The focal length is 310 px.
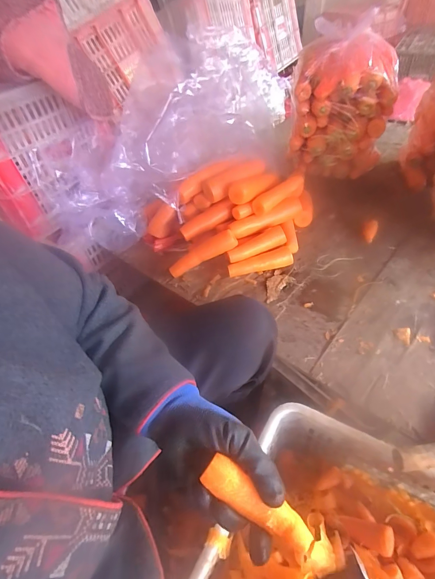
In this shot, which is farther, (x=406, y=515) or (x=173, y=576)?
(x=173, y=576)

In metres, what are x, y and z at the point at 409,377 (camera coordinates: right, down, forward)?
(0.324, 0.150, 0.499)

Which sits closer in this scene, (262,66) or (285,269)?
(285,269)

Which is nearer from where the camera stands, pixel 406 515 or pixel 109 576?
pixel 109 576

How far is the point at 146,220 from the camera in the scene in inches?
32.38

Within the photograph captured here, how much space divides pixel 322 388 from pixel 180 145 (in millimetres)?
651

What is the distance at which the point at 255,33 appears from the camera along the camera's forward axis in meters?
1.314

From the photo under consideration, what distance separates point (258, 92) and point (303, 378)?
1.085 m

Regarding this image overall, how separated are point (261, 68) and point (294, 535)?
1408mm

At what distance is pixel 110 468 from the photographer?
0.282 metres

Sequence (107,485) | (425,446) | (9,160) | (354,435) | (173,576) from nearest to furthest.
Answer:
(107,485), (425,446), (354,435), (173,576), (9,160)

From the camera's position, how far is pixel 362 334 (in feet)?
1.862

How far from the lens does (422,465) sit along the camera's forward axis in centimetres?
39.2

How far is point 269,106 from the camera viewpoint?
49.47 inches

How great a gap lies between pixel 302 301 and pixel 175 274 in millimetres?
294

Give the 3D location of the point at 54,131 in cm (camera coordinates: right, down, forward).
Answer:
(-37.0, -35.7, 75.5)

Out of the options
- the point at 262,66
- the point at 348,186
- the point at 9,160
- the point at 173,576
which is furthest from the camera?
the point at 262,66

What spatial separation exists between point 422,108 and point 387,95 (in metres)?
0.141

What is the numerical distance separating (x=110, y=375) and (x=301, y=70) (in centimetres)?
83.3

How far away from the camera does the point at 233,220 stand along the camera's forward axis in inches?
28.80

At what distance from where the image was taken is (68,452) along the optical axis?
218 millimetres

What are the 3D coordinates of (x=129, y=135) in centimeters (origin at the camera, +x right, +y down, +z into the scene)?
(-19.9, -34.9, 74.5)

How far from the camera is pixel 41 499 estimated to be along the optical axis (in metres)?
0.200
